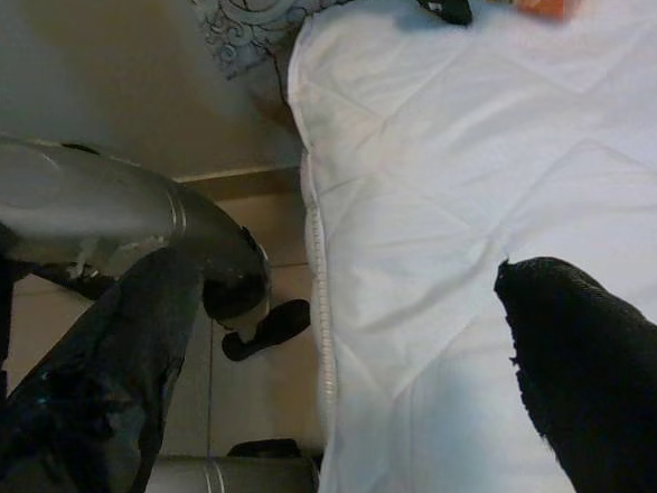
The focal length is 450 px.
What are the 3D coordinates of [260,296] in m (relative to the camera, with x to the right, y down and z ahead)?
(-0.085, 0.061, 0.560)

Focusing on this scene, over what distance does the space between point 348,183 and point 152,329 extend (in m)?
0.247

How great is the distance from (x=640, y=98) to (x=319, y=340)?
0.838 ft

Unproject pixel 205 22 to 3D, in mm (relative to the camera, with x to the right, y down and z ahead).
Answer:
(-108, -196, 396)

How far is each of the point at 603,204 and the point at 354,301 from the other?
0.497 ft

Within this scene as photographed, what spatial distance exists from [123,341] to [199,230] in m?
0.364

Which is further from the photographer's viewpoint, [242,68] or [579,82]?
[242,68]

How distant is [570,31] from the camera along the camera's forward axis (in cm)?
30.7

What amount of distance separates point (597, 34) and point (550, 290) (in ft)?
0.977

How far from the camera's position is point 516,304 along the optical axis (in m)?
0.095

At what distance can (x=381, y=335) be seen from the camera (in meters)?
0.268

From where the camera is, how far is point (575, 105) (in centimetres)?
28.5

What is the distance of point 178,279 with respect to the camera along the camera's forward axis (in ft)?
0.299

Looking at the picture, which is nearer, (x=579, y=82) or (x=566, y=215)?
(x=566, y=215)

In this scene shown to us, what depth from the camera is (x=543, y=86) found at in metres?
0.294

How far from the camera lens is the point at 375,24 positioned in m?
0.345

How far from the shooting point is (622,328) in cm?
7.1

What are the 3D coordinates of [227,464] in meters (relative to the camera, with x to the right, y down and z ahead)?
(-0.075, 0.161, 0.339)

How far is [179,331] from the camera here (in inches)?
3.46

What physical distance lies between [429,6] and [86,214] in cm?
28.9

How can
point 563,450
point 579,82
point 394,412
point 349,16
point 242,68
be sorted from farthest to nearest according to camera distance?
point 242,68, point 349,16, point 579,82, point 394,412, point 563,450

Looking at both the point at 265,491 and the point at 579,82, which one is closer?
the point at 579,82

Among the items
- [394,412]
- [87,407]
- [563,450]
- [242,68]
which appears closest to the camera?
[87,407]
